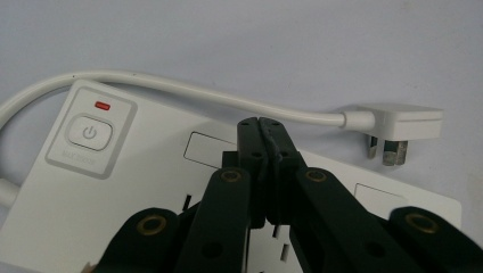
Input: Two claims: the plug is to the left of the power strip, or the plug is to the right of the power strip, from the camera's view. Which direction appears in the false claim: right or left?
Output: Left
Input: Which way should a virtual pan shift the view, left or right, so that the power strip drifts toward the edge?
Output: Right
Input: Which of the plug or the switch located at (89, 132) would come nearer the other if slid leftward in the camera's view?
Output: The plug
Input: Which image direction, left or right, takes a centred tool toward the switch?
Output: Left
